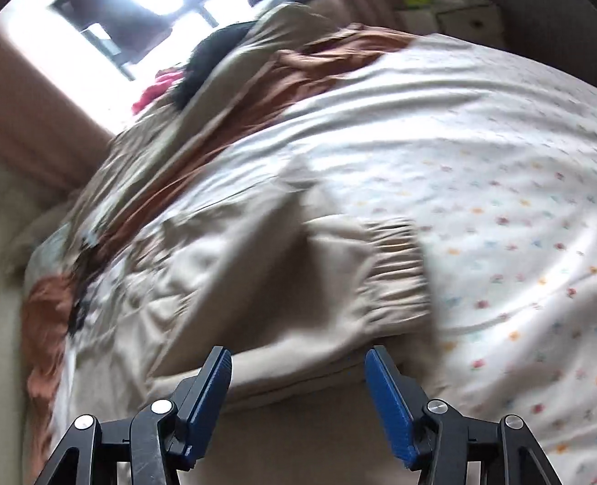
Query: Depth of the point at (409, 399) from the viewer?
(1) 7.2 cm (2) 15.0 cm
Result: (1) 7.2 cm
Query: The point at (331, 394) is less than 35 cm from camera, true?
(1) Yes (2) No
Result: (1) Yes
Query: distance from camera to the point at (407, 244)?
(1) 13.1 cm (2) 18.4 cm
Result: (2) 18.4 cm
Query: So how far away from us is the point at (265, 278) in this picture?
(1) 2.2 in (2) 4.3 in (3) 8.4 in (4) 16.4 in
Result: (3) 8.4 in
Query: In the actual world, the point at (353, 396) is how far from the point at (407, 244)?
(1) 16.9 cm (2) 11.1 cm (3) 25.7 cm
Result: (2) 11.1 cm
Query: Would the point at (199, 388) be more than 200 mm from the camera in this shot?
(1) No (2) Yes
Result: (1) No
